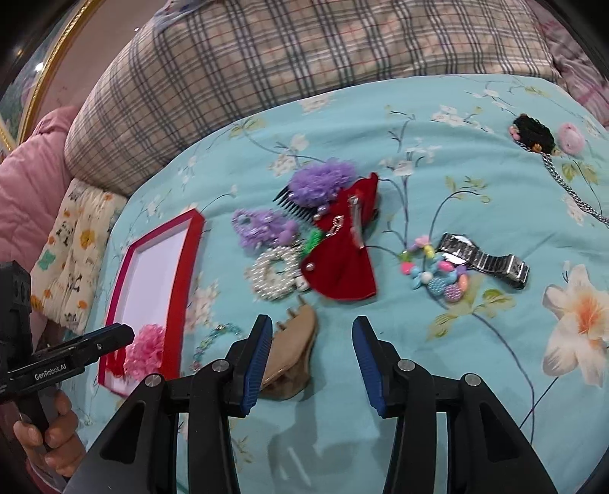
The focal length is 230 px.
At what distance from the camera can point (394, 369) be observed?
7.5cm

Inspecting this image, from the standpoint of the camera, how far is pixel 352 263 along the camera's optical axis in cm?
19.4

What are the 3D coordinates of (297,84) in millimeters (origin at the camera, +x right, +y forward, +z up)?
(-21, 351, 334)

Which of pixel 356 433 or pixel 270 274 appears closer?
pixel 356 433

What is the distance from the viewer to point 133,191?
1.796 ft

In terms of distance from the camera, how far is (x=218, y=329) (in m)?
0.236

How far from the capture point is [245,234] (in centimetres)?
27.7

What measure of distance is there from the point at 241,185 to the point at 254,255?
13.6 centimetres

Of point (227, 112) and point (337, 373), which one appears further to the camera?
point (227, 112)

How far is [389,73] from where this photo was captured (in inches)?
12.84

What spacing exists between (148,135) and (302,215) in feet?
1.520

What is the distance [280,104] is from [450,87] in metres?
0.321

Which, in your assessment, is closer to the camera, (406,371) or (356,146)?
(406,371)

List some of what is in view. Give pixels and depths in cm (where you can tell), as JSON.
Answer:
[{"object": "patterned cushion", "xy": [72, 251]}, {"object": "bead bracelet", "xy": [438, 276]}, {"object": "chain", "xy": [558, 176]}, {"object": "plaid pillow", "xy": [267, 65], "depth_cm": 31.9}, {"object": "watch", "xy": [483, 258], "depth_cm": 15.2}, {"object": "red bow", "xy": [345, 258], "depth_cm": 19.7}]

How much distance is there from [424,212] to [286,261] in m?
0.152

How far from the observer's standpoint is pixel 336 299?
0.681 ft

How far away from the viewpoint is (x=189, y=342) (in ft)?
0.788

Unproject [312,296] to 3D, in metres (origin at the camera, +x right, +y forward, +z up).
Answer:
(0.004, 0.221, -0.034)
